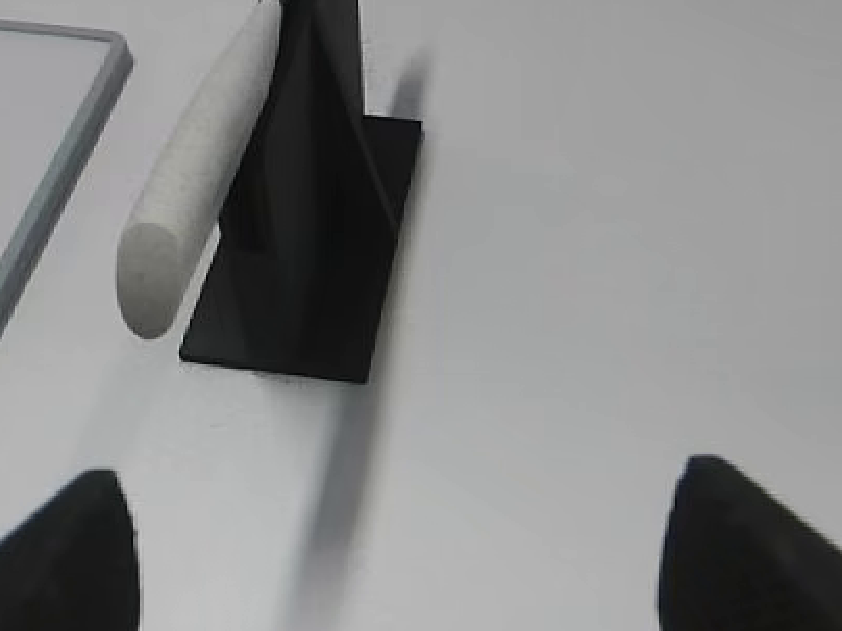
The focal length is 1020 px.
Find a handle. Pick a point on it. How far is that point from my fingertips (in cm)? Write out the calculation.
Where the fingertips would meet: pixel (405, 548), depth ≈ 12.1 cm
Handle: pixel (199, 155), depth ≈ 29.0 cm
Ahead = object depth − fingertip depth = 29.0 − 12.1 = 16.9 cm
Right of the fingertips ≈ -6.0 cm
Down from the fingertips ≈ -7.6 cm
Total distance = √(ahead² + right² + down²) = √(16.9² + (-6.0)² + (-7.6)²) = 19.5 cm
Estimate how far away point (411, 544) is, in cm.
38.3
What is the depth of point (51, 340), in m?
0.436
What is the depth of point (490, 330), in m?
0.443
